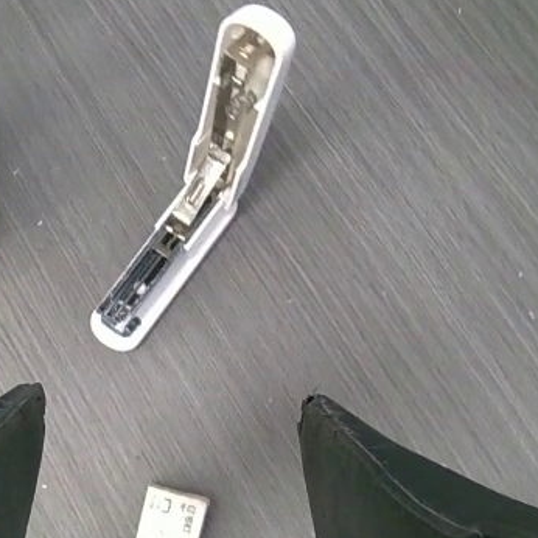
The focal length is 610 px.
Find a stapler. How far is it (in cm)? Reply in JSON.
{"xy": [257, 39], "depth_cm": 22.8}
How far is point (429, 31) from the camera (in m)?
0.34
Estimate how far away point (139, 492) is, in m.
0.32
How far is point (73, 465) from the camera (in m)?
0.32
